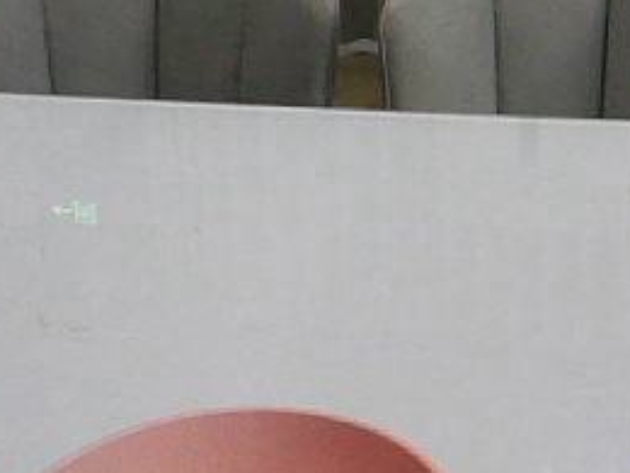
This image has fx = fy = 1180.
Prompt: The spot at pixel (427, 248) vs the spot at pixel (265, 129), which is nearer the lens?
Response: Going with the spot at pixel (427, 248).

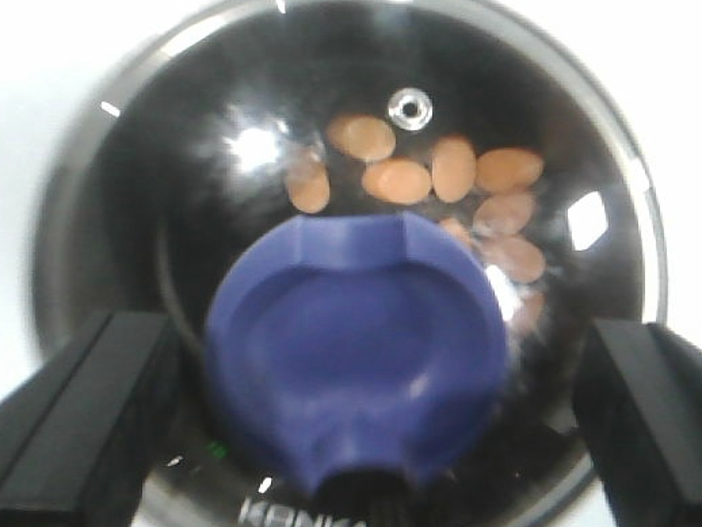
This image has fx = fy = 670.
Prompt: The spot at pixel (470, 355) vs the spot at pixel (626, 385), which is nearer the lens?
Response: Going with the spot at pixel (626, 385).

